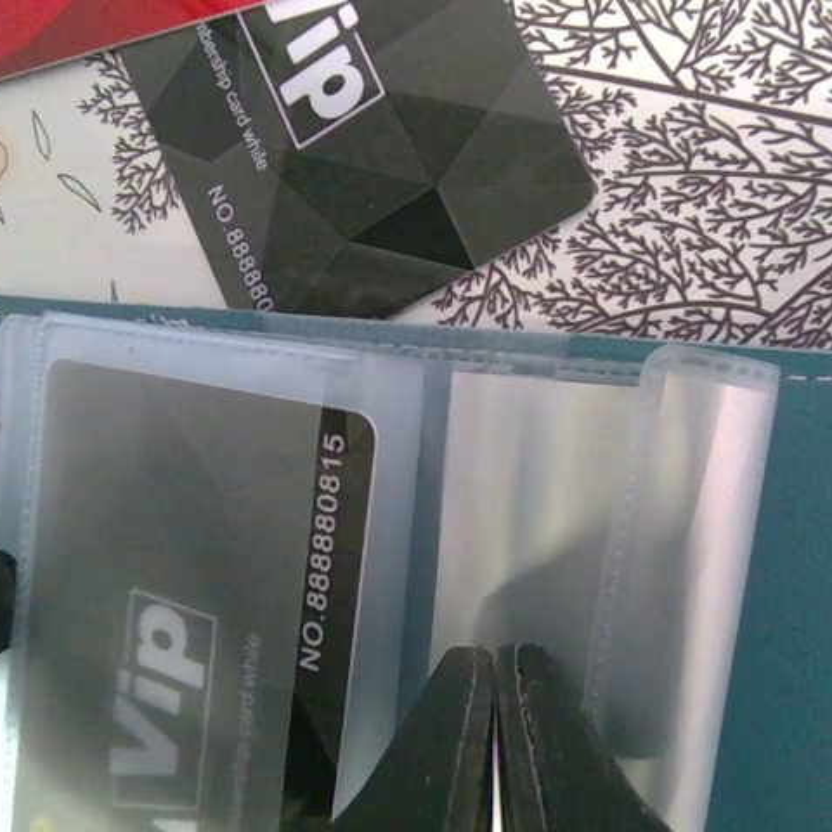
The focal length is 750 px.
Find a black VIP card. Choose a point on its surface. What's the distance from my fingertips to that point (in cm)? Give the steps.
Where the fingertips would meet: at (505, 687), depth ≈ 9.5 cm
Black VIP card: at (371, 156), depth ≈ 10.2 cm
Forward = object depth - fingertip depth = 10.2 - 9.5 = 0.7 cm
Right of the fingertips ≈ -1.8 cm
Down from the fingertips ≈ -7.0 cm
Distance = √(forward² + right² + down²) = √(0.7² + (-1.8)² + (-7.0)²) = 7.3 cm
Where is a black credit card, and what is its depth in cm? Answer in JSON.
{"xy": [182, 645], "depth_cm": 9.4}
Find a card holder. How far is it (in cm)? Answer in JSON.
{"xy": [565, 468], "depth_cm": 8.7}
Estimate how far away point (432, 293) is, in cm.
10.0
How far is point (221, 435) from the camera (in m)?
0.091
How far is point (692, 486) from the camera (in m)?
0.078
